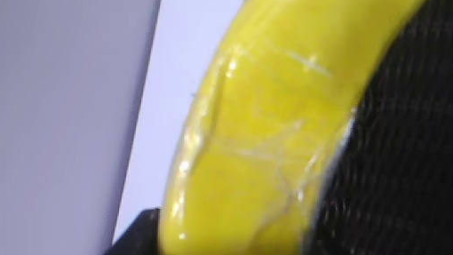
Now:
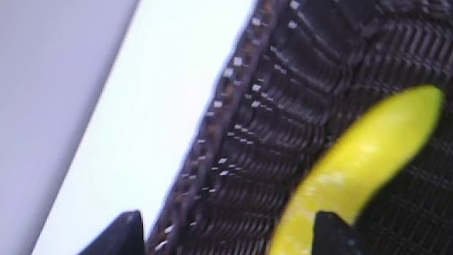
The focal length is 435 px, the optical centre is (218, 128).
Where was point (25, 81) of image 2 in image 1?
[63, 124]
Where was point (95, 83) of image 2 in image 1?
[133, 112]
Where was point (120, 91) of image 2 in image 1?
[155, 113]
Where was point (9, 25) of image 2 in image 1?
[36, 73]
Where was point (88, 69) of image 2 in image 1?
[123, 100]
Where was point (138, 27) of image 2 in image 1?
[160, 46]
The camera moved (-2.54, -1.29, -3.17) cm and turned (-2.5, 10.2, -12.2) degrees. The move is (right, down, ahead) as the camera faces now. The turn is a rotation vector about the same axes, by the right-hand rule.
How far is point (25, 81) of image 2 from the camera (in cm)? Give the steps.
Match in image 1: (63, 124)
Lens distortion: small
With the camera's turn undone = (63, 124) rotated by (2.5, -10.2, 12.2) degrees = (-24, 60)
Disparity in x = -24 − 25 = -49 px
Pixels from centre = -24 − 218 = -242 px
Depth = (focal length × move right − pixels from centre × move ahead) ÷ disparity = (435 × (-2.54) − (-242) × (-3.17)) ÷ (-49) = (-1104.9 − 767.14) ÷ (-49) = -1872.04 ÷ (-49) = 38.2 cm
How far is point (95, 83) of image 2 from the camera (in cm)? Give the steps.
Match in image 1: (133, 112)
Lens distortion: small
With the camera's turn undone = (133, 112) rotated by (2.5, -10.2, 12.2) degrees = (57, 65)
Disparity in x = 57 − 95 = -38 px
Pixels from centre = 57 − 218 = -161 px
Depth = (focal length × move right − pixels from centre × move ahead) ÷ disparity = (435 × (-2.54) − (-161) × (-3.17)) ÷ (-38) = (-1104.9 − 510.37) ÷ (-38) = -1615.27 ÷ (-38) = 42.5 cm
